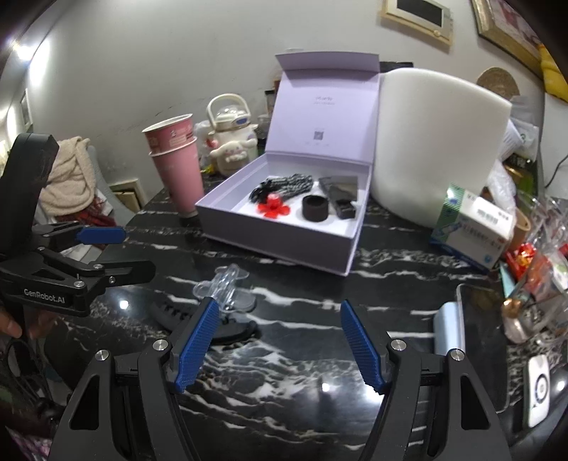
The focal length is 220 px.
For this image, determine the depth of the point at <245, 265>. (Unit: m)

0.280 m

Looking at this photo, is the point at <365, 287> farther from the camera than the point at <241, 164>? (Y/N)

N

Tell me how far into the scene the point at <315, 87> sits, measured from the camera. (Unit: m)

0.380 m

